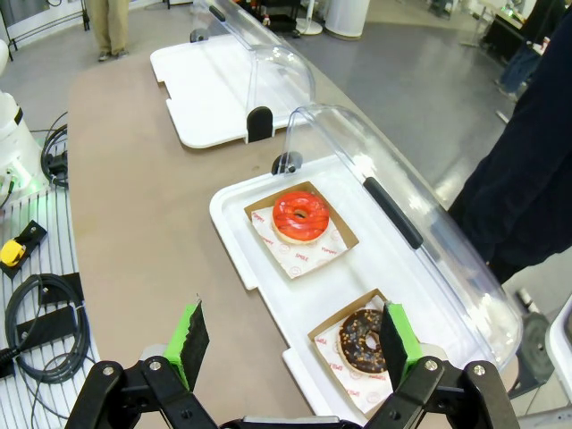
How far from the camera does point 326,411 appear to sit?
0.36m

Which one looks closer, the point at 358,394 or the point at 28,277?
the point at 358,394

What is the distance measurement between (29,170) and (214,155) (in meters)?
0.54

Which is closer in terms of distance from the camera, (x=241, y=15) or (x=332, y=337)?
(x=332, y=337)

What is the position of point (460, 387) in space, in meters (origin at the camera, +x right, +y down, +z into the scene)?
(0.054, 0.052, 0.081)

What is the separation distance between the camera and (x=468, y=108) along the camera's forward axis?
8.553ft

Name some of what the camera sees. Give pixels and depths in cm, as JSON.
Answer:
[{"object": "chocolate donut", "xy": [362, 341], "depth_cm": 40.3}, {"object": "red donut", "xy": [301, 217], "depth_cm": 50.7}]

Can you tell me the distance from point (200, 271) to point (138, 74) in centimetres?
61.3

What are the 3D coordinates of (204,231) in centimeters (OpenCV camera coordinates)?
(-13.3, 1.7, 51.2)

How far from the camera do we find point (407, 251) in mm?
526

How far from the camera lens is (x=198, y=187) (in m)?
0.56

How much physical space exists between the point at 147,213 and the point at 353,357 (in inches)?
15.69

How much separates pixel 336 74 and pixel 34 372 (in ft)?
9.09

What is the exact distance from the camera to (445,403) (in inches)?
3.28

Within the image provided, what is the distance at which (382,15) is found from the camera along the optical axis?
3742 mm

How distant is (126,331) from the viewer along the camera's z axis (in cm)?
40.6

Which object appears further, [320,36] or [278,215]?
[320,36]

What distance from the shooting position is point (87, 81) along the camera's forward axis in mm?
732
